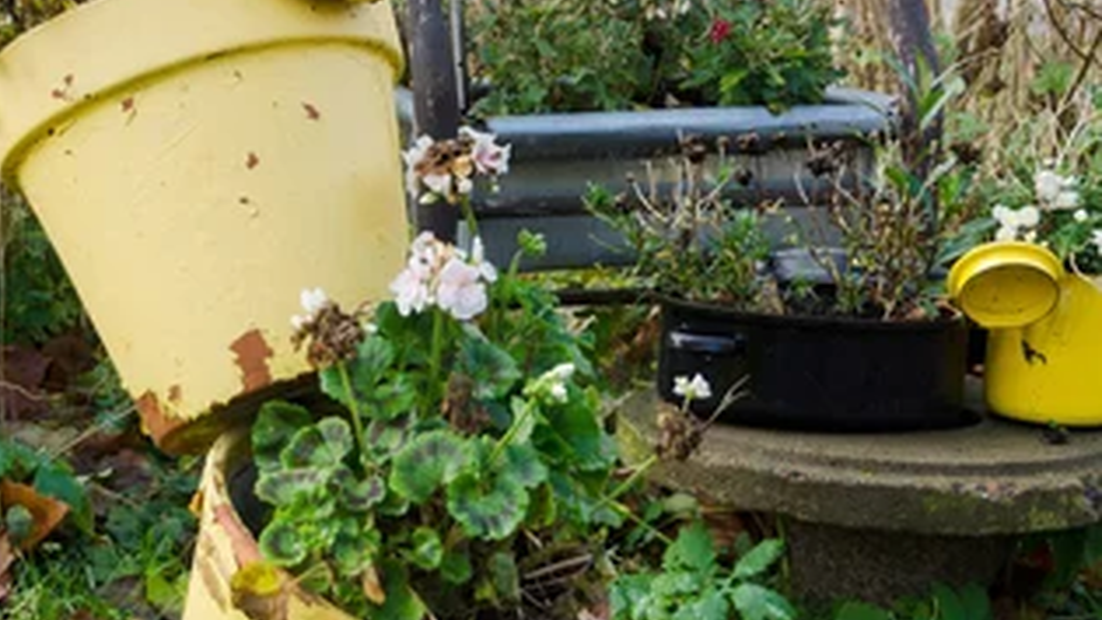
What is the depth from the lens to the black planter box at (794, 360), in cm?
252.7
